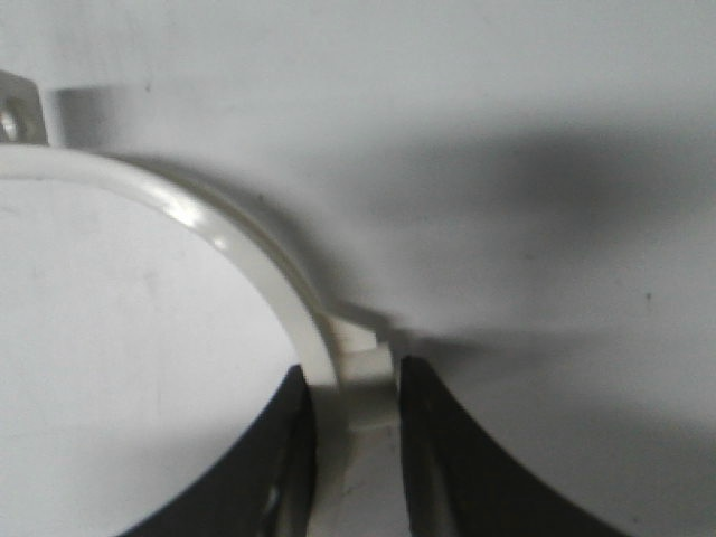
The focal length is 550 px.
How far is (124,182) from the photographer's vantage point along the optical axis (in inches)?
4.43

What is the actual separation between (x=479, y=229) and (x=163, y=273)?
0.254 feet

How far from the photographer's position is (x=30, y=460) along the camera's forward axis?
0.14 meters

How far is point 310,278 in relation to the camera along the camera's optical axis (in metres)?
0.13

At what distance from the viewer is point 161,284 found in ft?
0.44

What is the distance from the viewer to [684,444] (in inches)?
5.40

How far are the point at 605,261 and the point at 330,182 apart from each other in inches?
2.74

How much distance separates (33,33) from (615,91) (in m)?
0.14

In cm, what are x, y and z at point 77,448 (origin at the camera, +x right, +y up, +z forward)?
(-6.8, -4.7, 13.6)

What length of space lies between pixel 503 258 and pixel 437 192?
2.3cm

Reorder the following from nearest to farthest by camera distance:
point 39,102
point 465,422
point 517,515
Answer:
point 517,515 < point 465,422 < point 39,102

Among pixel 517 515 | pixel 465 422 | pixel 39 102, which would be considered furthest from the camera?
pixel 39 102

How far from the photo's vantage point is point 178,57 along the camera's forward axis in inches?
5.16

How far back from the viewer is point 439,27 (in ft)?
0.43

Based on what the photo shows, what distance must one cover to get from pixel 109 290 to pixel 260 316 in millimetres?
37

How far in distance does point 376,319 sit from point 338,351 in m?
0.02

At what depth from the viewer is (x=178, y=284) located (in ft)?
0.44

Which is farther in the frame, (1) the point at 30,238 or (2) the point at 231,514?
(1) the point at 30,238

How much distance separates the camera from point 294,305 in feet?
0.36

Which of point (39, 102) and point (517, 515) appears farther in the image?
point (39, 102)

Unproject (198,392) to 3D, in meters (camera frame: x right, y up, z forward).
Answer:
(-0.038, -0.033, 0.135)

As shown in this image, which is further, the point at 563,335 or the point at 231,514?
the point at 563,335

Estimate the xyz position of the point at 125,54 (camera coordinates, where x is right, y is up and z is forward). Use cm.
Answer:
(-5.4, 4.7, 13.1)
